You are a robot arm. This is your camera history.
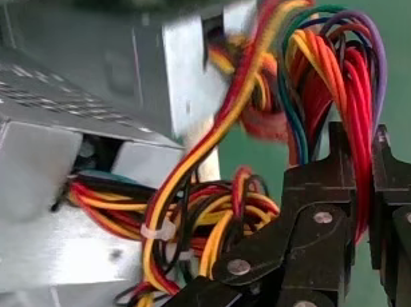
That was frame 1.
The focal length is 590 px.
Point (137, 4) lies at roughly 329 mm from the camera.
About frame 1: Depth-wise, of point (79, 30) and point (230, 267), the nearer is point (230, 267).
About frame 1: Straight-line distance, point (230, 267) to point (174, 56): 218 mm.
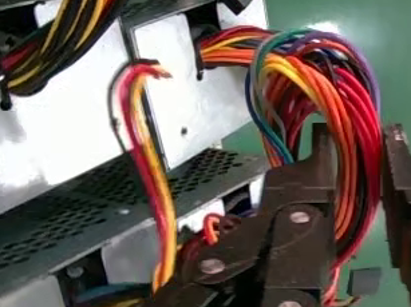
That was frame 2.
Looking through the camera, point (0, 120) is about 184 mm away.
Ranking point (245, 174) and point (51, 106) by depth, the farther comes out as point (245, 174).
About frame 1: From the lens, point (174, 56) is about 310 mm away.
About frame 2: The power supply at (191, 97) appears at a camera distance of 241 mm.
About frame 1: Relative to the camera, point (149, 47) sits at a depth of 308 mm.
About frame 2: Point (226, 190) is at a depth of 261 mm.
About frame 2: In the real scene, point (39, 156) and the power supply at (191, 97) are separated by 69 mm, point to point.
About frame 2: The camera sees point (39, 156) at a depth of 194 mm.
